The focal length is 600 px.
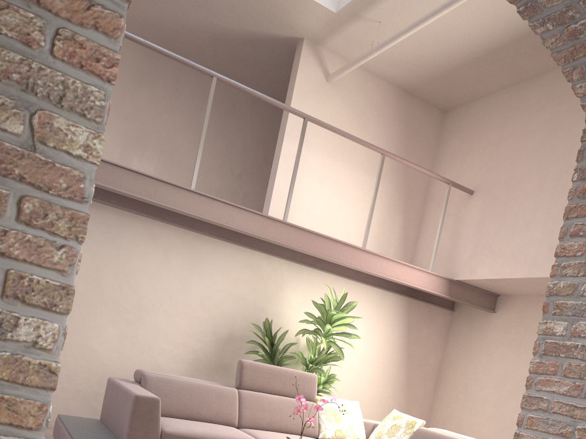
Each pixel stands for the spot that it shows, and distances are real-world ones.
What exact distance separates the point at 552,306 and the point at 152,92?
249 inches

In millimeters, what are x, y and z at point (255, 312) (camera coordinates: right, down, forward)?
(-391, 920, 6103)

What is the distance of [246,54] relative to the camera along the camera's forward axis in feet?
24.5

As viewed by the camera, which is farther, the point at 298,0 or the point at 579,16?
the point at 298,0

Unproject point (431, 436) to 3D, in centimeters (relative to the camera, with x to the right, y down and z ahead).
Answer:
(116, 176, 466)

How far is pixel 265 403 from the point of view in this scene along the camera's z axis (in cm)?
493

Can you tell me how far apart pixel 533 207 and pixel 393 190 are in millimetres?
1776

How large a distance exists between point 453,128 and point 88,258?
4312mm

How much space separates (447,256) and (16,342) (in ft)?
19.4

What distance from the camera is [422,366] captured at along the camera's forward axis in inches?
275

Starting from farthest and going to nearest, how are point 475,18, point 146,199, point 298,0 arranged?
1. point 298,0
2. point 475,18
3. point 146,199

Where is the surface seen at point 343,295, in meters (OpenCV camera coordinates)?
(0.48, 0.71, 5.74)

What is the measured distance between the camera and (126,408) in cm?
399

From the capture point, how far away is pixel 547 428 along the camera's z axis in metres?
2.12

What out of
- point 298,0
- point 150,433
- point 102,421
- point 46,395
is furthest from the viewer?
point 298,0

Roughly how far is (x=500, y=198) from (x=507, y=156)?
0.43 metres

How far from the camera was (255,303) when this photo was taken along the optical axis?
612 centimetres

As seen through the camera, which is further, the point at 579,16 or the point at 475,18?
the point at 475,18

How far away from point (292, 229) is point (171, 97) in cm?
310

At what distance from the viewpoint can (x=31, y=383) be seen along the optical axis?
1.16m

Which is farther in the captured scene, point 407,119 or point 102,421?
point 407,119

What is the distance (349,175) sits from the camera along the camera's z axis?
6887mm

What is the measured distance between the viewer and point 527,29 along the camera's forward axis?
18.8 feet
